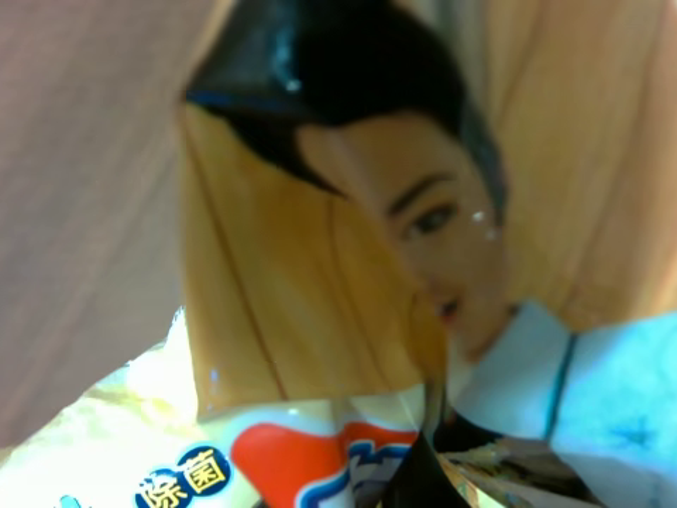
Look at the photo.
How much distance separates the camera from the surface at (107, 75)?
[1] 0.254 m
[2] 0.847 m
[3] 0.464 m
[1] 0.254 m
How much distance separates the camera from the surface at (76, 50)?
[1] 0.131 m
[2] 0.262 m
[2] 0.262 m
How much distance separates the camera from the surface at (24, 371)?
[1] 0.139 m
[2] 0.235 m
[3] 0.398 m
[2] 0.235 m
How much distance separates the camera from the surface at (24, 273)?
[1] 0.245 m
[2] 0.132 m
[1] 0.245 m
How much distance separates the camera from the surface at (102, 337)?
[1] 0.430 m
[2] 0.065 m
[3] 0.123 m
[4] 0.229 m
[4] 0.229 m
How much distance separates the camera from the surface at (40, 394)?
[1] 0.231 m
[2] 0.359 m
[1] 0.231 m
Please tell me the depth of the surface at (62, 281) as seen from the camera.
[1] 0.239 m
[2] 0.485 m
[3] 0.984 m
[1] 0.239 m
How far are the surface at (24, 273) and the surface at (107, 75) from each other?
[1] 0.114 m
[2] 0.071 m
[1] 0.114 m
